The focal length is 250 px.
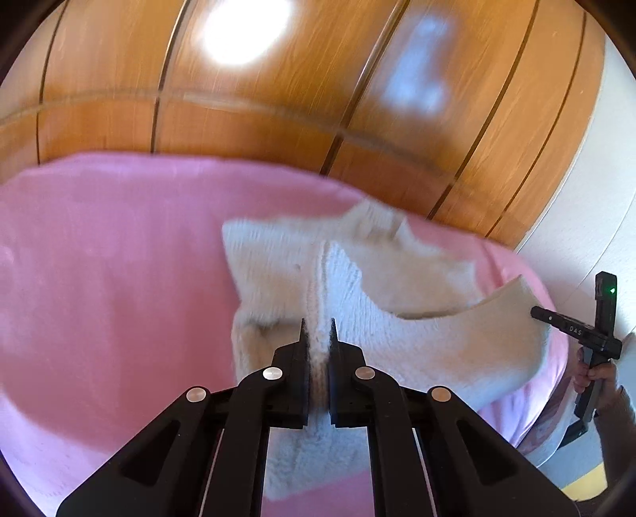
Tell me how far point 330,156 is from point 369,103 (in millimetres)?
152

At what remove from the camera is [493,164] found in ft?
1.94

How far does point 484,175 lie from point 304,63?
62.6cm

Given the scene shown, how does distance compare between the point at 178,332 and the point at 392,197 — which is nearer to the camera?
the point at 178,332

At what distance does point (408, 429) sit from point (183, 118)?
1.819 feet

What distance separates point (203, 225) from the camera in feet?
0.97

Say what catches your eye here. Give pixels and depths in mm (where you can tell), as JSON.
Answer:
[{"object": "cream knitted sweater", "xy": [397, 317]}, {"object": "white wall", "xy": [595, 207]}, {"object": "pink bedcover", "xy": [118, 278], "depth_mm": 192}]

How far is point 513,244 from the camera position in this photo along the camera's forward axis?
0.93 meters

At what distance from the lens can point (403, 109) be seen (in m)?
0.46

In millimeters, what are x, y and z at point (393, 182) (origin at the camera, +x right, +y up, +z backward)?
(194, 213, -598)

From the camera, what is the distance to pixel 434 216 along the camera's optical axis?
706mm

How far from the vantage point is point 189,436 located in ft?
0.15

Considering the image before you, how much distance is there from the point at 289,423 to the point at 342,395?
2.0 centimetres

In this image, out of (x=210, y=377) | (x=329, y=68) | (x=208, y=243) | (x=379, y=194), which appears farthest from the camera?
(x=379, y=194)

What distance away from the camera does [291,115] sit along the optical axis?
1.425ft

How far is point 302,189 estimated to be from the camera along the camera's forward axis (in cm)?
46.6

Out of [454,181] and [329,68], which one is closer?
[329,68]

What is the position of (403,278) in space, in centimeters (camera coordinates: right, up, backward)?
(11.6, -2.0, -32.4)
